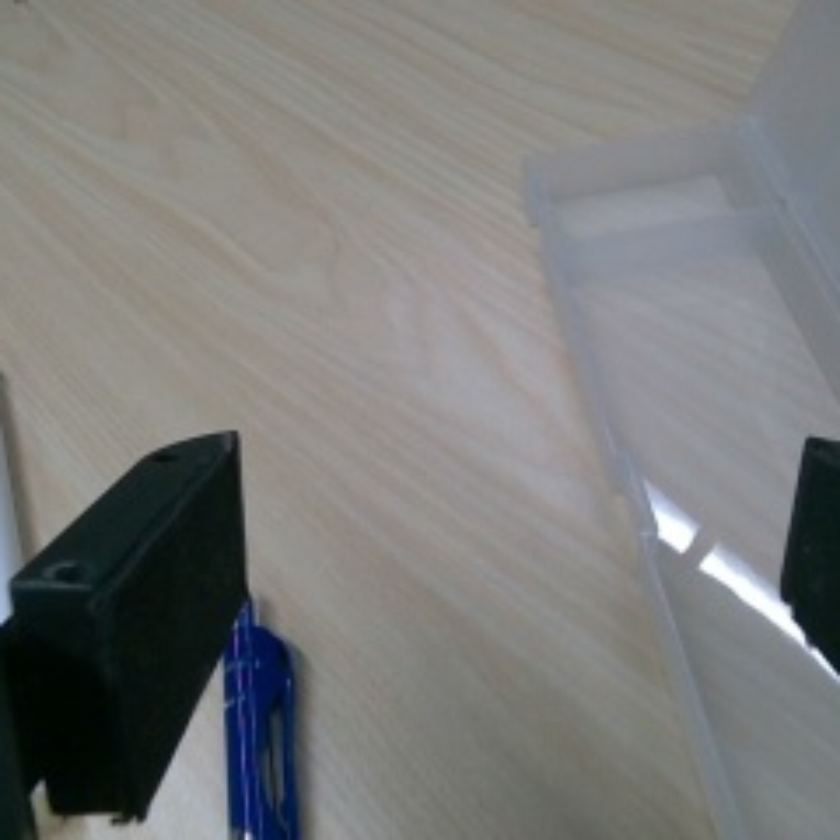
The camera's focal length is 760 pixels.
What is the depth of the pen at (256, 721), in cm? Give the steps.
Physical span ≈ 1.5 cm
Endpoints: (225, 722), (291, 720)
Apparent span = √((291 - 225)² + (722 - 720)²) = 66 px
Depth = focal length · physical span / apparent span = 760 · 1.5 / 66 = 17.3 cm
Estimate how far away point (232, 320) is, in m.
0.249
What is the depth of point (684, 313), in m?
0.233
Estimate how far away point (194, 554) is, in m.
0.082
